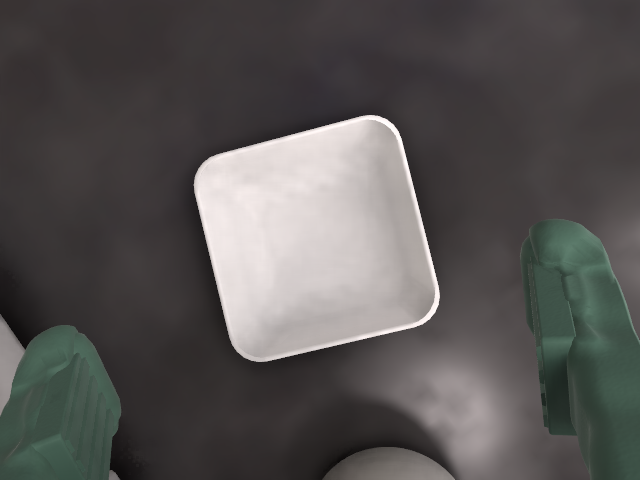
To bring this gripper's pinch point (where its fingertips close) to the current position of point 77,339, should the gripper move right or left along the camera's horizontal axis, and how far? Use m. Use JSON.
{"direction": "left", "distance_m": 0.053}

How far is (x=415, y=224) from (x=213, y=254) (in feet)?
0.250

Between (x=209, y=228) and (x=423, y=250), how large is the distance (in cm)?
8.0

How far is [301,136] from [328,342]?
77 millimetres

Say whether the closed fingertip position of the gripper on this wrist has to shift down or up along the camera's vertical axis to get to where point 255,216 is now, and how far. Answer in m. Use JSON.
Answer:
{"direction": "up", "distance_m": 0.030}

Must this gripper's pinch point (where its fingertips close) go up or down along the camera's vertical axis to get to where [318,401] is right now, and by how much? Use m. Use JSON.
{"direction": "down", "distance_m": 0.045}

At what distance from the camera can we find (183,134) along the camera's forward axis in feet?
0.753

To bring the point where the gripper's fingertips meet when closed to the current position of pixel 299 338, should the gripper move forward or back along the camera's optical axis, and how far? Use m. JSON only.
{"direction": "forward", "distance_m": 0.076}

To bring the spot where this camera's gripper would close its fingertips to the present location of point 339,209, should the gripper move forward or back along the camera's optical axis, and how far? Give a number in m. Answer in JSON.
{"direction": "forward", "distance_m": 0.088}

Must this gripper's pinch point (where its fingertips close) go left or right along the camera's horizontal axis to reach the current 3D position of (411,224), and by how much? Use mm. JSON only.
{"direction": "right", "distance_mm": 37}

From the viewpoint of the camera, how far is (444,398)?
220 mm

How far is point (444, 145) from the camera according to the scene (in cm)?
22.1

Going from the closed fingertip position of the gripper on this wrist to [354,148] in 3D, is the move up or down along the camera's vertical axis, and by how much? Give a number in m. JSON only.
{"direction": "up", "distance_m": 0.056}

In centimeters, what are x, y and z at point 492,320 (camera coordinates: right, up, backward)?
(6.8, -3.2, -21.9)

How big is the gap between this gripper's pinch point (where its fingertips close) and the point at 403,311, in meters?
0.081

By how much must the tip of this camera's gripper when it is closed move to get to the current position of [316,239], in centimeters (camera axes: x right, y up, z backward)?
(0.1, 2.1, -8.8)

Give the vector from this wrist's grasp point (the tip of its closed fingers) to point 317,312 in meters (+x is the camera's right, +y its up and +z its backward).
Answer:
(0.002, -0.008, -0.084)

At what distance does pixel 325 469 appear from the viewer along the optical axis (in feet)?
0.734

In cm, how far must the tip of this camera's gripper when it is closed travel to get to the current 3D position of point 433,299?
8.0

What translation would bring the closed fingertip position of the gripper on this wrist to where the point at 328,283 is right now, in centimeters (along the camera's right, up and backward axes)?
(0.6, 0.3, -8.8)
